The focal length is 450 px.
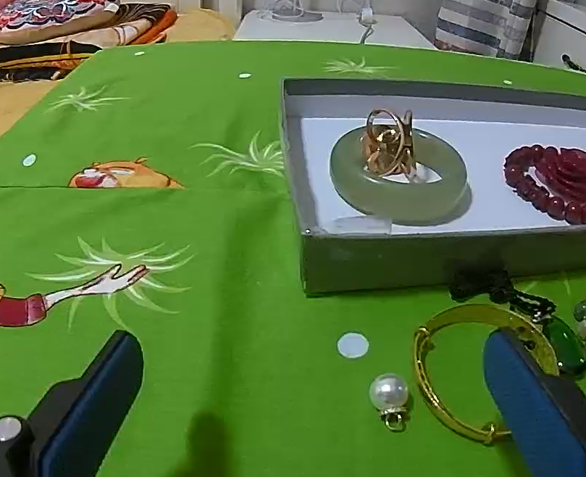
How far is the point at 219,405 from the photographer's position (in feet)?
0.489

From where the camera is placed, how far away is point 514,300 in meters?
0.184

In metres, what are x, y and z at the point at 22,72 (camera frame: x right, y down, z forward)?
(-0.660, -0.386, 0.882)

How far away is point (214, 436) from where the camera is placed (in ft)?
0.459

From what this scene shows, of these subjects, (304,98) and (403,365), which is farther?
(304,98)

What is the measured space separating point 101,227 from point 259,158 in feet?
0.348

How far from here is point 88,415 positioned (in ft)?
0.269

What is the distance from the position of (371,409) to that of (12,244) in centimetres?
19.5

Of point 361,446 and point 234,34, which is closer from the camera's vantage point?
point 361,446

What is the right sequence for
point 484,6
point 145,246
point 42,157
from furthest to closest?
point 484,6, point 42,157, point 145,246

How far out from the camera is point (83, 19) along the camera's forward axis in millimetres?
894

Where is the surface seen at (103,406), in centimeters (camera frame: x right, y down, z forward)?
(-4.3, 3.8, 9.0)

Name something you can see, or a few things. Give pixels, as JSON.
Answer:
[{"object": "gold bangle", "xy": [448, 375]}]

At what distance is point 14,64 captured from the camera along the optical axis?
2.873 ft

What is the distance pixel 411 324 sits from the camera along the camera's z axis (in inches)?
7.05

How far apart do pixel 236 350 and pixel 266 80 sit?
279mm

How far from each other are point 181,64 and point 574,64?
759 mm

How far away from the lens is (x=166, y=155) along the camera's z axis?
273 millimetres
